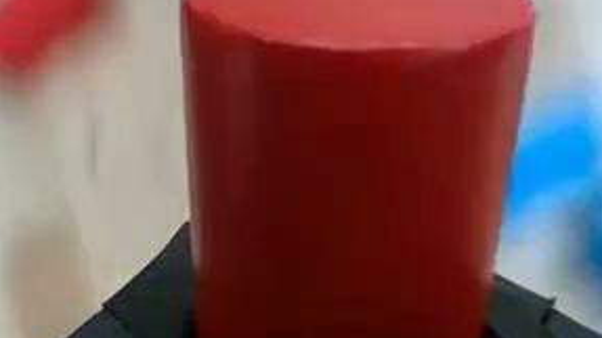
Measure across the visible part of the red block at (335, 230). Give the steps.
Physical span ≈ 2.9 cm
Opposite edges: (191, 230), (498, 230)
Apparent span = 498 - 191 = 307 px
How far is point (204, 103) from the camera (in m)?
0.060
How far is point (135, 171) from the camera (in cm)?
29.7
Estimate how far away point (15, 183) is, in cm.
31.3
